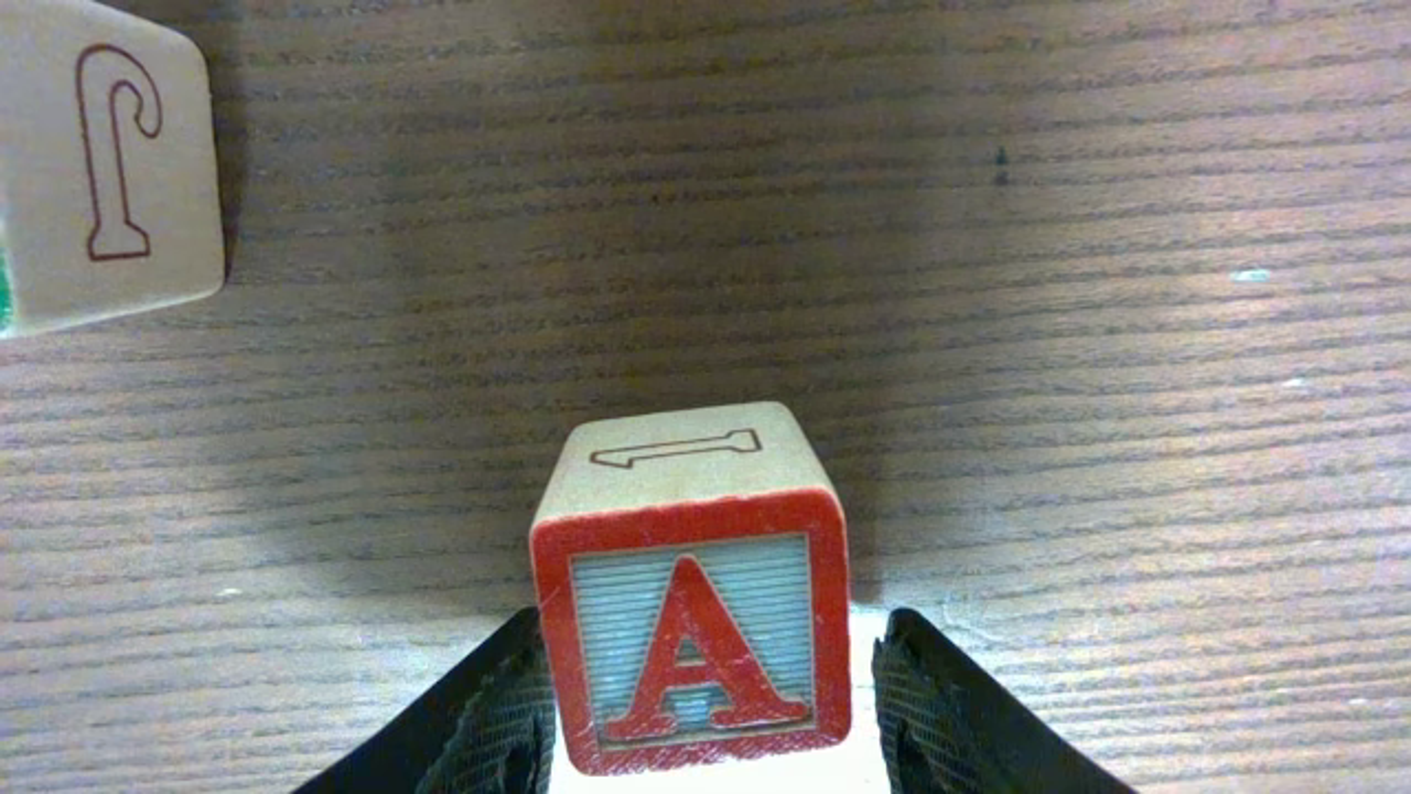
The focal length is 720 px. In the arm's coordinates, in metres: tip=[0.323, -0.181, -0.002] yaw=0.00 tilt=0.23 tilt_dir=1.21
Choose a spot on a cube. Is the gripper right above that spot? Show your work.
Cube: pixel (688, 585)
Where the gripper would land: (704, 651)
Gap right in the picture ≈ -0.003 m
Gap up in the picture ≈ 0.021 m
Picture right, in the arm's axes = (cos(yaw), sin(yaw)) = (cos(0.00), sin(0.00)) = (1.000, 0.000)
Picture up, in the arm's axes = (-sin(yaw), cos(yaw)) = (0.000, 1.000)
Move = gap right × picture right + gap up × picture up = -0.003 × (1.000, 0.000) + 0.021 × (0.000, 1.000) = (-0.003, 0.021) m
New position = tip + move = (0.323, -0.181) + (-0.003, 0.021) = (0.320, -0.160) m
Length of the move = √((-0.003)² + 0.021²) = 0.021 m
Lined up (within 0.02 m)? 0.021 ≥ 0.02, so no
